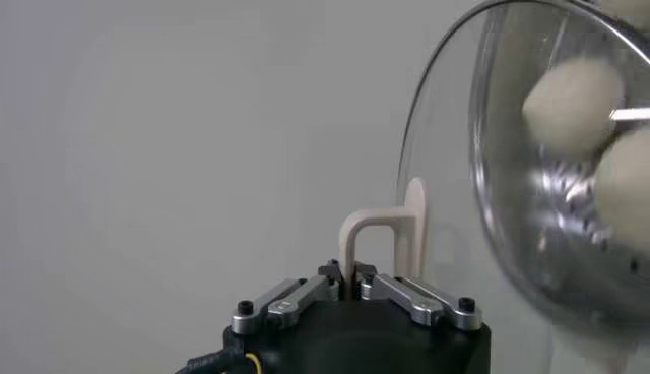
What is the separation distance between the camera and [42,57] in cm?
52.7

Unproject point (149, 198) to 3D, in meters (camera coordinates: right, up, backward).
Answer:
(-0.300, -0.014, -0.559)

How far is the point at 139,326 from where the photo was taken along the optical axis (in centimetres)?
60.2

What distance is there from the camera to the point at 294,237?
55.7 cm

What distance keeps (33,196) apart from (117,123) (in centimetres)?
20.6

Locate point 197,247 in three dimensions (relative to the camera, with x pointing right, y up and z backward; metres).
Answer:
(-0.223, -0.098, -0.569)

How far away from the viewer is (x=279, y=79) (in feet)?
1.686

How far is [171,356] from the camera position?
23.91 inches

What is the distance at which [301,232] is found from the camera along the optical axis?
555 mm

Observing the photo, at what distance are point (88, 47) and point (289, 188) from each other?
0.386m

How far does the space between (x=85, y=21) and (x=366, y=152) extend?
481 millimetres

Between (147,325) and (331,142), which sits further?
(147,325)

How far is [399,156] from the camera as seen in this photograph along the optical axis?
1.721 feet

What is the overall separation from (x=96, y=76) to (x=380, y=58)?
1.476 ft

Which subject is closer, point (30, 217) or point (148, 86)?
point (148, 86)

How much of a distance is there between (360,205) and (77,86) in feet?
1.623

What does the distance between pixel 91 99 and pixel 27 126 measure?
0.123 m

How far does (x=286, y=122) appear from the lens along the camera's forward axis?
0.525 meters

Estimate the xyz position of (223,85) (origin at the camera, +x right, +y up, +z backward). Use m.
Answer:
(-0.163, 0.163, -0.521)

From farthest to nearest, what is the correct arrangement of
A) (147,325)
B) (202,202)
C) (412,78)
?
(147,325)
(202,202)
(412,78)

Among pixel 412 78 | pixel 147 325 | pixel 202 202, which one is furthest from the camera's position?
pixel 147 325

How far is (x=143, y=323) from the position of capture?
0.600 metres

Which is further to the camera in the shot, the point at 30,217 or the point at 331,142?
the point at 30,217
